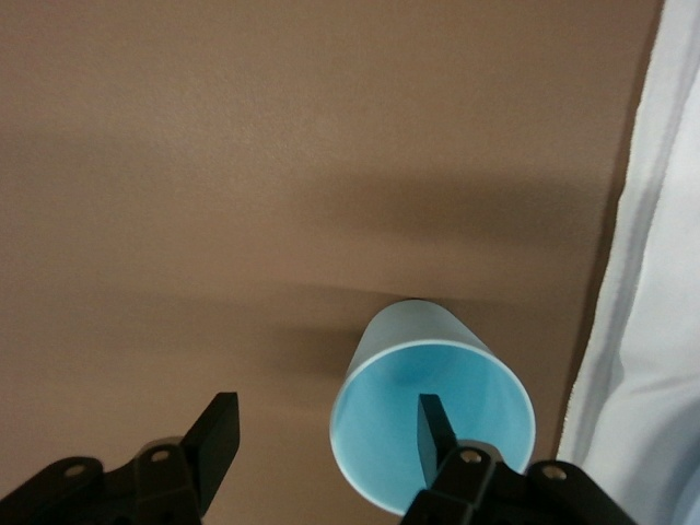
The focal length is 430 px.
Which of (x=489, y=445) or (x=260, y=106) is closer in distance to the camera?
(x=489, y=445)

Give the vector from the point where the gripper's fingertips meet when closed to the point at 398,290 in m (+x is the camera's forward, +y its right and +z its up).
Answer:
(0.065, 0.035, 0.050)

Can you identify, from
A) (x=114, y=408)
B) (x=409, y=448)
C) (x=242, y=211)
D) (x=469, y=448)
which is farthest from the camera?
(x=114, y=408)

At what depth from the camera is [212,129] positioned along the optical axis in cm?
21.5

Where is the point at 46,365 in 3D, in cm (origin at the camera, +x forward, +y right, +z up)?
(24.5, -17.9, -5.8)

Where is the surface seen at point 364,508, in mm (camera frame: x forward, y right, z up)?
(258, 7, -148)

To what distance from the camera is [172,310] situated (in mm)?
236

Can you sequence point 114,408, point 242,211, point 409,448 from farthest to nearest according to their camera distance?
1. point 114,408
2. point 242,211
3. point 409,448

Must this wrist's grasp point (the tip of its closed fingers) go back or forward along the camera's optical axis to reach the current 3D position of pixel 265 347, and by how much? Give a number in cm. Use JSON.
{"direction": "forward", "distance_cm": 7.4}

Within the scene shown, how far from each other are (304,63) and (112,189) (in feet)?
0.39

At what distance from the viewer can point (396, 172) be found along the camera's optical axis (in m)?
0.22

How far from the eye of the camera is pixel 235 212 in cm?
22.3

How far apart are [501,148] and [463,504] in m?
0.17

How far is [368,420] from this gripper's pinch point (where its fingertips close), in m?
0.04

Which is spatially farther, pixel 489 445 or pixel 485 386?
pixel 485 386

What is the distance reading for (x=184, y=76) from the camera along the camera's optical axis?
21.0 cm

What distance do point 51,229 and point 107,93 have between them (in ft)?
0.26

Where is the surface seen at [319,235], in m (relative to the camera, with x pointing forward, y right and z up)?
(0.224, -0.018, 0.017)

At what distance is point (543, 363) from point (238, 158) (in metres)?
0.20

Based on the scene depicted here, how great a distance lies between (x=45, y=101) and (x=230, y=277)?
129 millimetres

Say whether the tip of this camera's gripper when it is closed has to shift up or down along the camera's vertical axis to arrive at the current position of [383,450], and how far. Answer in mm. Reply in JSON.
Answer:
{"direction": "down", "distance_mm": 19}

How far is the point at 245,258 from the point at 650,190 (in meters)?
0.21

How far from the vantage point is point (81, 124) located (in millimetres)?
216

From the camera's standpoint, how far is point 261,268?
0.23 m

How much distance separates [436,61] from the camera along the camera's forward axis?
20.4 cm

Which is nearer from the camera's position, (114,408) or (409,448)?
(409,448)

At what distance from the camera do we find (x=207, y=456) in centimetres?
12.4
